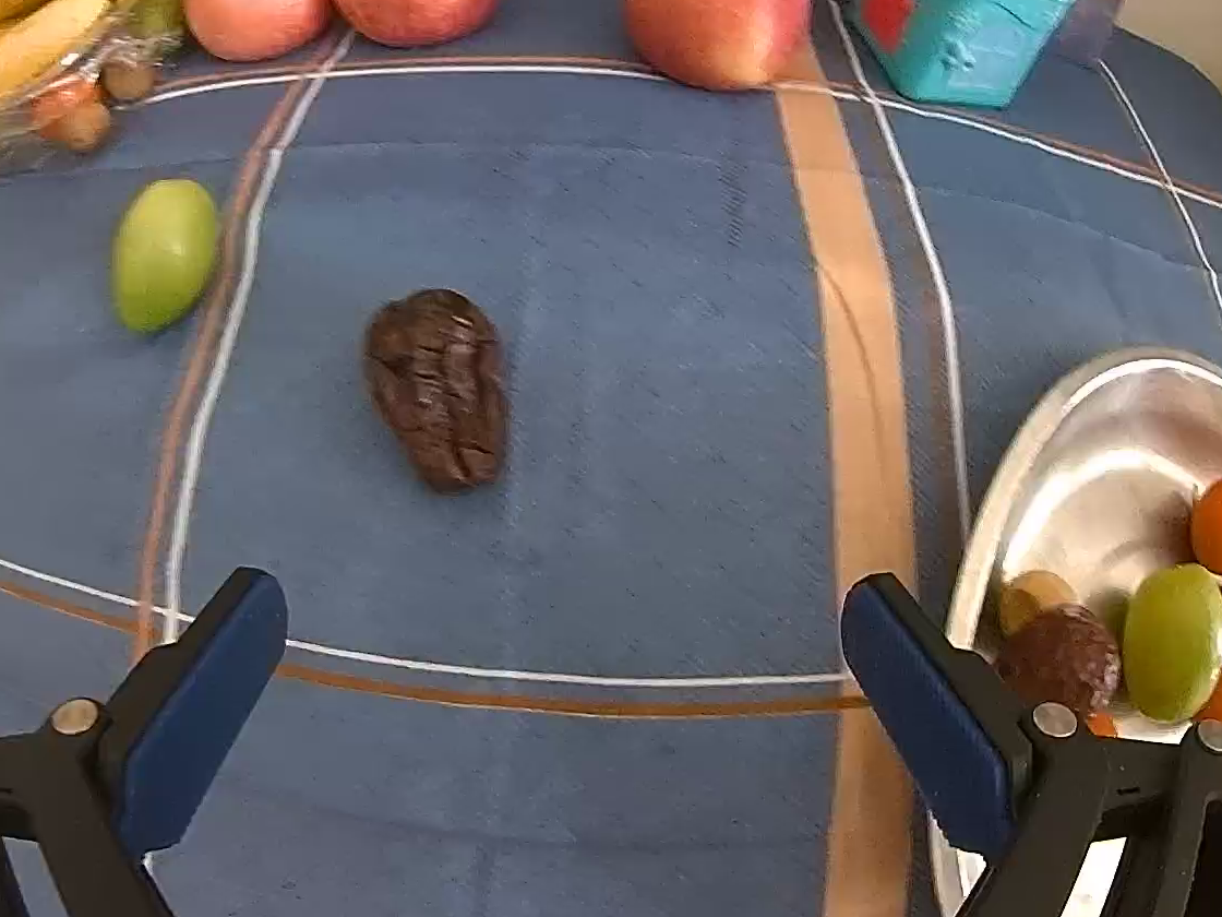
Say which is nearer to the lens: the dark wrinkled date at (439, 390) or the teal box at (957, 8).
dark wrinkled date

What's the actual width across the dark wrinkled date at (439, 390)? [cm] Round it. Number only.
4

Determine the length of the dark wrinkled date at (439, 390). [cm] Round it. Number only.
5

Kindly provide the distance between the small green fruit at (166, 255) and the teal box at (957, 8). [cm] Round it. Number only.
31

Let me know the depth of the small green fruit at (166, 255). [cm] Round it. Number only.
19

